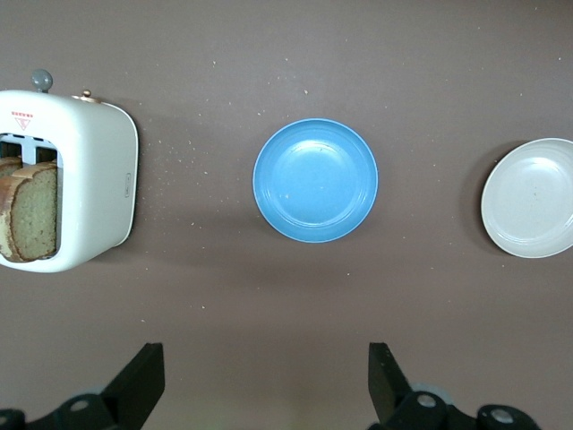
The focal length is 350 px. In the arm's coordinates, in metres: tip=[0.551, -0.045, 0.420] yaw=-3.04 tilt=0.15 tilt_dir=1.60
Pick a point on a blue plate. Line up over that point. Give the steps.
Blue plate: at (315, 175)
Where the gripper would land: (285, 195)
Gap right in the picture ≈ 0.050 m
Gap up in the picture ≈ 0.033 m
Picture right, in the arm's axes = (cos(yaw), sin(yaw)) = (cos(-3.04), sin(-3.04)) = (-0.995, -0.101)
Picture up, in the arm's axes = (-sin(yaw), cos(yaw)) = (0.101, -0.995)
Move = gap right · picture right + gap up · picture up = 0.050 · (-0.995, -0.101) + 0.033 · (0.101, -0.995) = (-0.046, -0.038) m
New position = tip + move = (0.551, -0.045) + (-0.046, -0.038) = (0.505, -0.083) m
Distance to move = √((-0.046)² + (-0.038)²) = 0.060 m
Lined up already (within 0.02 m)? 0.060 ≥ 0.02, so no
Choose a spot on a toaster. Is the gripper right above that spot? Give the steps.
Toaster: at (82, 132)
Where the gripper would land: (285, 195)
Gap right in the picture ≈ -0.237 m
Gap up in the picture ≈ 0.106 m
Picture right, in the arm's axes = (cos(yaw), sin(yaw)) = (cos(-3.04), sin(-3.04)) = (-0.995, -0.101)
Picture up, in the arm's axes = (-sin(yaw), cos(yaw)) = (0.101, -0.995)
Move = gap right · picture right + gap up · picture up = -0.237 · (-0.995, -0.101) + 0.106 · (0.101, -0.995) = (0.247, -0.082) m
New position = tip + move = (0.551, -0.045) + (0.247, -0.082) = (0.798, -0.127) m
Distance to move = √(0.247² + (-0.082)²) = 0.260 m
Lined up (within 0.02 m)? 0.260 ≥ 0.02, so no
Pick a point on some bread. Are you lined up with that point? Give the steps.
Bread: at (29, 192)
Where the gripper would land: (285, 195)
Gap right in the picture ≈ -0.274 m
Gap up in the picture ≈ 0.043 m
Picture right, in the arm's axes = (cos(yaw), sin(yaw)) = (cos(-3.04), sin(-3.04)) = (-0.995, -0.101)
Picture up, in the arm's axes = (-sin(yaw), cos(yaw)) = (0.101, -0.995)
Move = gap right · picture right + gap up · picture up = -0.274 · (-0.995, -0.101) + 0.043 · (0.101, -0.995) = (0.277, -0.015) m
New position = tip + move = (0.551, -0.045) + (0.277, -0.015) = (0.828, -0.060) m
Distance to move = √(0.277² + (-0.015)²) = 0.277 m
Lined up (within 0.02 m)? 0.277 ≥ 0.02, so no
